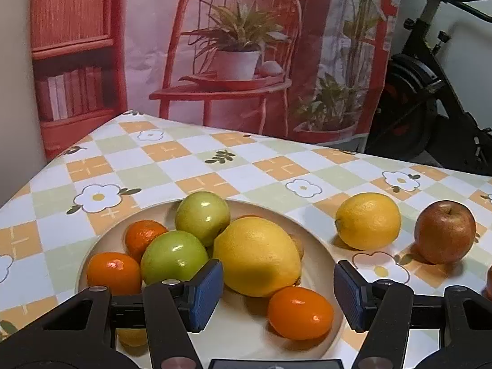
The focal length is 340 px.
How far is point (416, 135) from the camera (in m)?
1.328
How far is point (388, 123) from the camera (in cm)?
139.9
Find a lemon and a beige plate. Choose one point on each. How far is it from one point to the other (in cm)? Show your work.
Lemon: pixel (369, 217), depth ~ 28.2 cm
Beige plate: pixel (237, 331), depth ~ 21.3 cm
Difference in the image plane ~ 12.8 cm
Depth difference = 28.2 - 21.3 = 6.9 cm
Distance = sqrt(difference in the image plane**2 + depth difference**2) = sqrt(12.8**2 + 6.9**2) = 14.5 cm
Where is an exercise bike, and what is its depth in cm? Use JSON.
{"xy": [408, 124], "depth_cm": 133.7}
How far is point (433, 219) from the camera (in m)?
0.285
